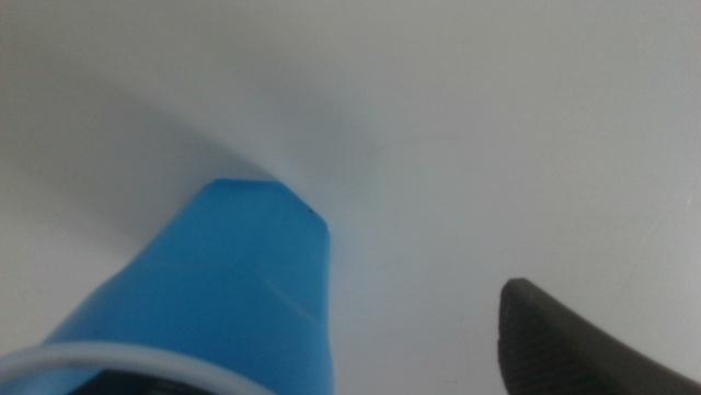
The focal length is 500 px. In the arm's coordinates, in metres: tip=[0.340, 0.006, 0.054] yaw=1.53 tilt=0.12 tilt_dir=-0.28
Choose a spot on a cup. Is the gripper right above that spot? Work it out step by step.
Cup: pixel (219, 296)
Where the gripper would land: (366, 250)
Gap right in the picture ~ -0.033 m
Gap up in the picture ~ 0.015 m, after correcting for the viewing angle (in raw pixels, the point is below the landing spot)
Picture right, in the arm's axes = (cos(yaw), sin(yaw)) = (cos(1.53), sin(1.53)) = (0.041, 0.999)
Picture up, in the arm's axes = (-sin(yaw), cos(yaw)) = (-0.999, 0.041)
Move = gap right * picture right + gap up * picture up = -0.033 * (0.041, 0.999) + 0.015 * (-0.999, 0.041) = (-0.016, -0.032) m
Target = tip + move = (0.340, 0.006) + (-0.016, -0.032) = (0.324, -0.026) m
Distance to move = sqrt((-0.016)**2 + (-0.032)**2) = 0.036 m
Lined up (within 0.02 m)? 0.036 >= 0.02, so no
